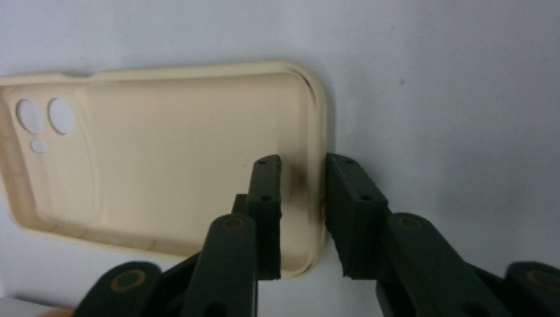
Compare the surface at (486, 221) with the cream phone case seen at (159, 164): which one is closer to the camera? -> the surface at (486, 221)
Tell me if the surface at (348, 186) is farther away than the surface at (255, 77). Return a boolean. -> false
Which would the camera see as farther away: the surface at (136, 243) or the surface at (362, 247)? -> the surface at (136, 243)
